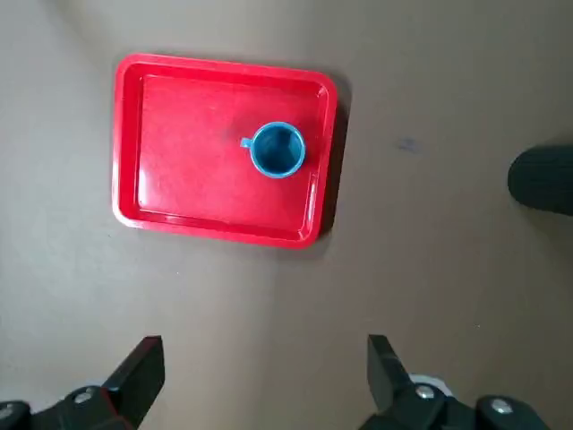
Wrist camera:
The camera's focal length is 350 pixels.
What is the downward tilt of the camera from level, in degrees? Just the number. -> 80
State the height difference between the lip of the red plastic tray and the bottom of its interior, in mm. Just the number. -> 30
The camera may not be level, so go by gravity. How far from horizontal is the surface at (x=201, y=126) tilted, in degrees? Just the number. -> 1
